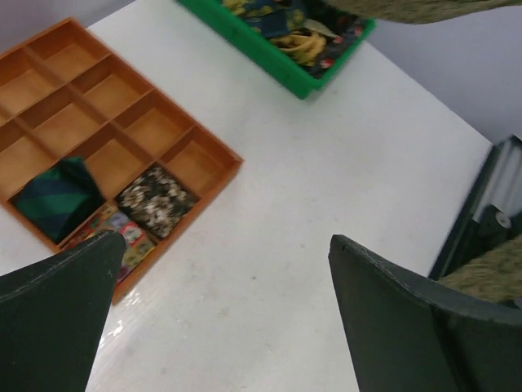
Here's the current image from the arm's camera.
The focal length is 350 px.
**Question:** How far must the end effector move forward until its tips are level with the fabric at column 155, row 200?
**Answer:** About 19.1 centimetres

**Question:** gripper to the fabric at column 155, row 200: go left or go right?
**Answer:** Left

